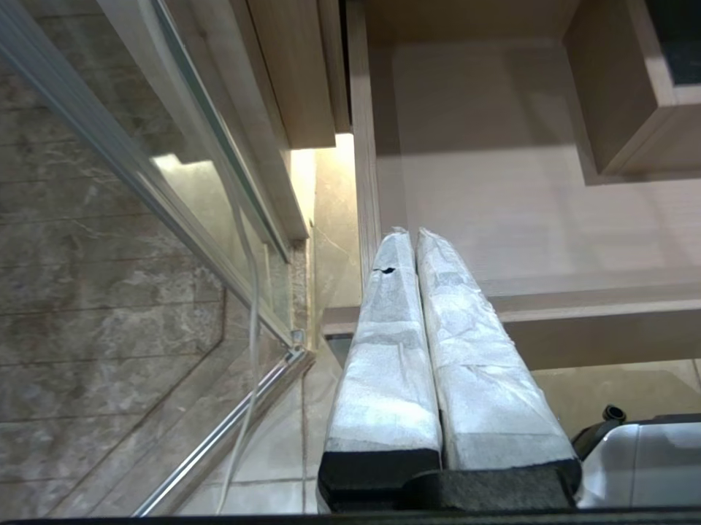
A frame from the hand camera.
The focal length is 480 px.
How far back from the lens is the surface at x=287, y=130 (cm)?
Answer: 56.5 cm.
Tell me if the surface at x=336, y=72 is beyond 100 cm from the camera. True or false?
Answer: False.
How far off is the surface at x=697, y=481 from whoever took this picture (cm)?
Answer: 40.5 cm.
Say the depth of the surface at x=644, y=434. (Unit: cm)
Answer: 42.0 cm.
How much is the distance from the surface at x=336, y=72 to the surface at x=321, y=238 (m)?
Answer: 0.339 m.
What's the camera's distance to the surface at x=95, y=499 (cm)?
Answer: 60.8 cm.
